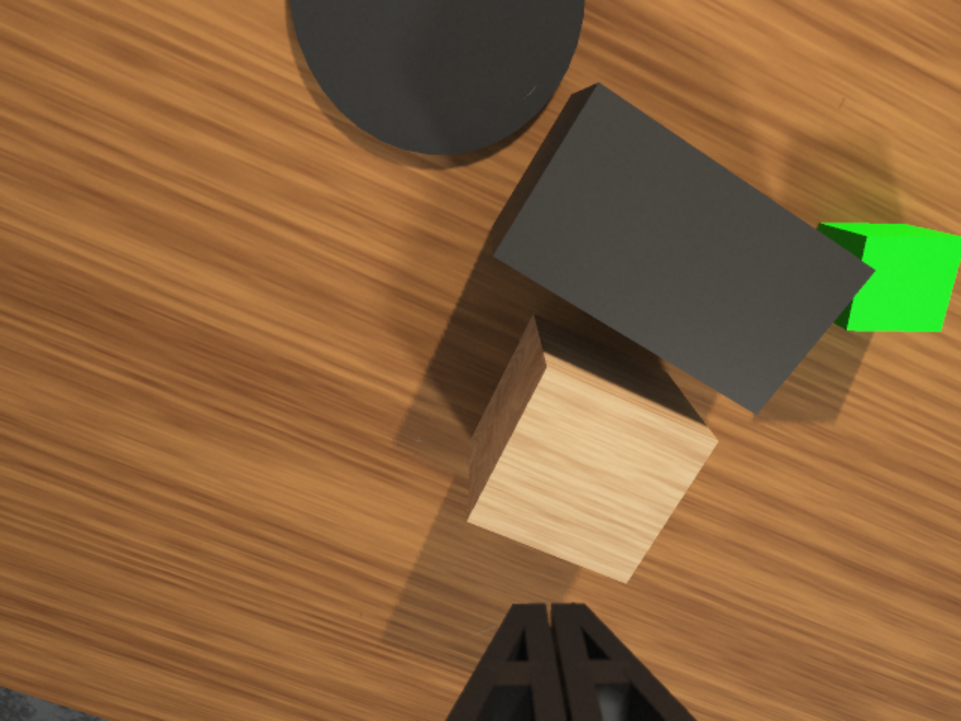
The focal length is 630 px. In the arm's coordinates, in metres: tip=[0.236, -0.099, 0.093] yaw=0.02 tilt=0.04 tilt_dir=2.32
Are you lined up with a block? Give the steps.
Block: pixel (583, 451)
Where the gripper would land: (509, 313)
Offset right in the picture ≈ 0.022 m
Offset up in the picture ≈ -0.028 m
Picture right, in the arm's axes = (cos(yaw), sin(yaw)) = (cos(0.02), sin(0.02)) = (1.000, 0.020)
Picture up, in the arm's axes = (-sin(yaw), cos(yaw)) = (-0.020, 1.000)
Move = offset right × picture right + offset up × picture up = 0.022 × (1.000, 0.020) + (-0.028) × (-0.020, 1.000) = (0.023, -0.028) m
Target = tip + move = (0.236, -0.099) + (0.023, -0.028) = (0.259, -0.127) m
Distance to move = √(0.023² + (-0.028)²) = 0.036 m
Lined up (within 0.02 m)? 0.036 ≥ 0.02, so no
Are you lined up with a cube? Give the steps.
Cube: pixel (898, 277)
Where the gripper would land: (509, 313)
Offset right in the picture ≈ 0.128 m
Offset up in the picture ≈ 0.020 m
Picture right, in the arm's axes = (cos(yaw), sin(yaw)) = (cos(0.02), sin(0.02)) = (1.000, 0.020)
Picture up, in the arm's axes = (-sin(yaw), cos(yaw)) = (-0.020, 1.000)
Move = offset right × picture right + offset up × picture up = 0.128 × (1.000, 0.020) + 0.020 × (-0.020, 1.000) = (0.128, 0.023) m
Target = tip + move = (0.236, -0.099) + (0.128, 0.023) = (0.364, -0.076) m
Distance to move = √(0.128² + 0.023²) = 0.130 m
Lined up (within 0.02 m)? 0.130 ≥ 0.02, so no
